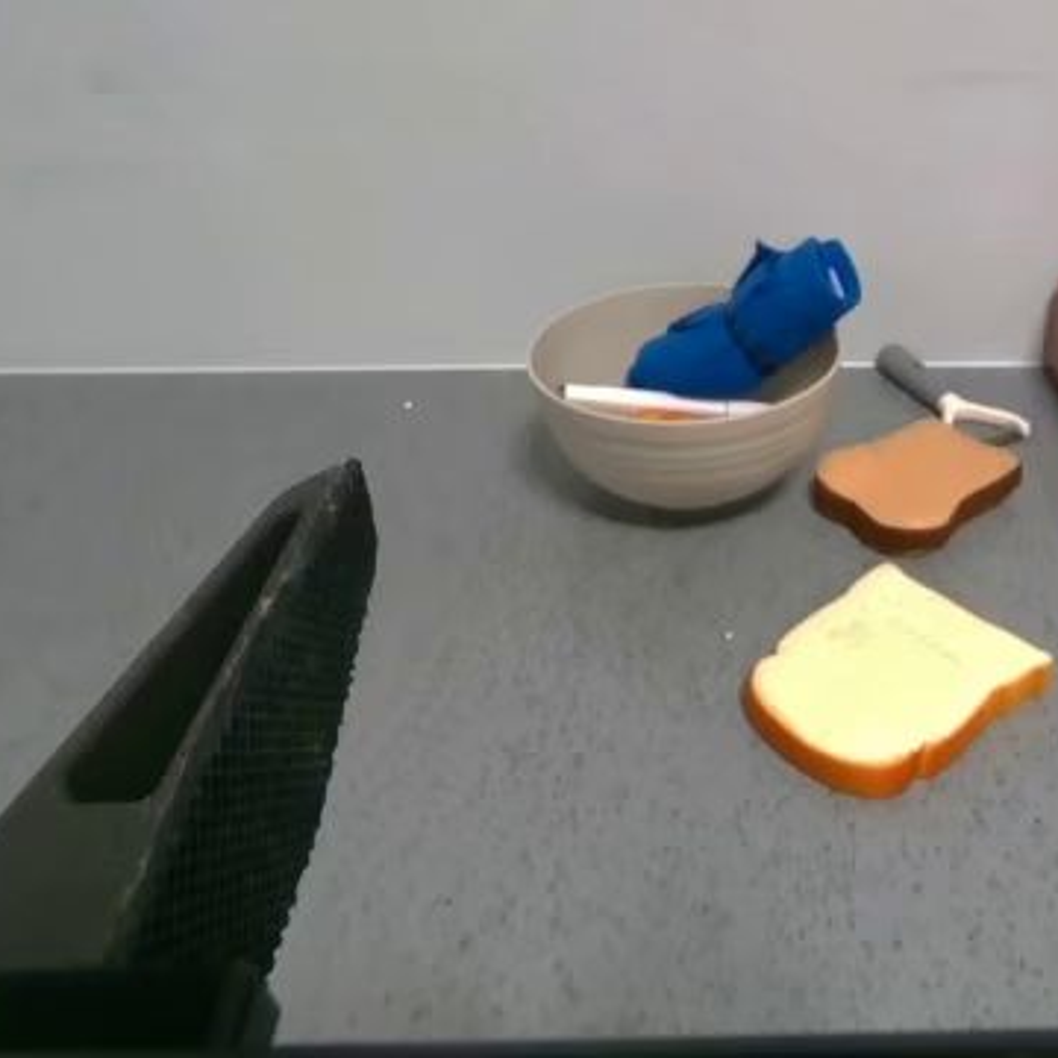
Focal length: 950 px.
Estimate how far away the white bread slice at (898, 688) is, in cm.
49.7
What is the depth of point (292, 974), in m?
0.374
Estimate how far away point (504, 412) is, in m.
0.740
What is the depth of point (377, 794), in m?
0.446
